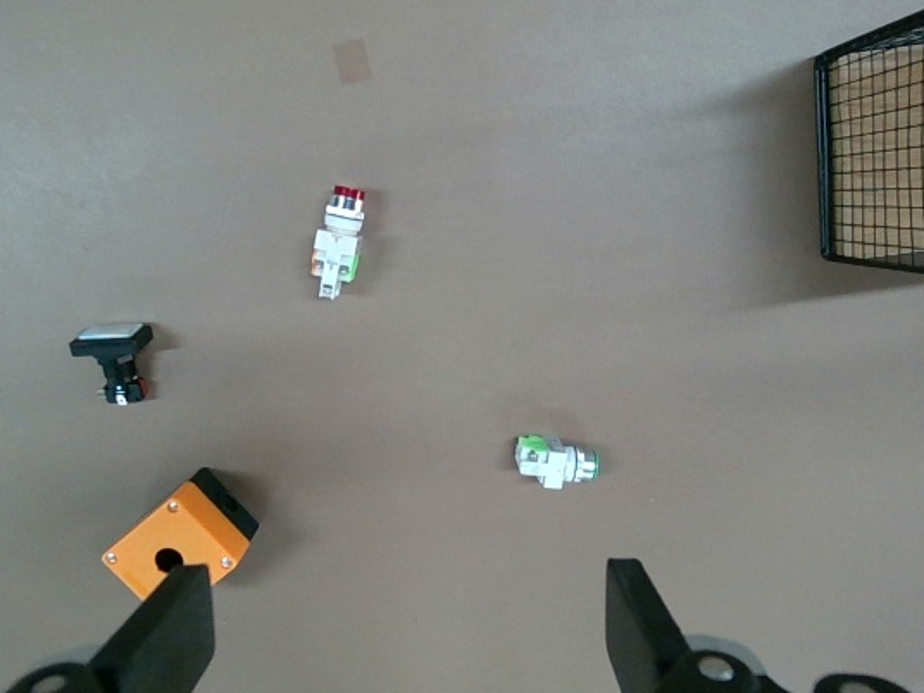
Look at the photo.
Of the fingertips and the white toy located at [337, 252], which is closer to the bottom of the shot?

the fingertips

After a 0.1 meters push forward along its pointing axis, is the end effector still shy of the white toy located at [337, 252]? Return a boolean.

true

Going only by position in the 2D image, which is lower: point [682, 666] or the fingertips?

point [682, 666]

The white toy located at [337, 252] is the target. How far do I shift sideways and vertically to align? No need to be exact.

0.08 meters left / 0.09 meters up

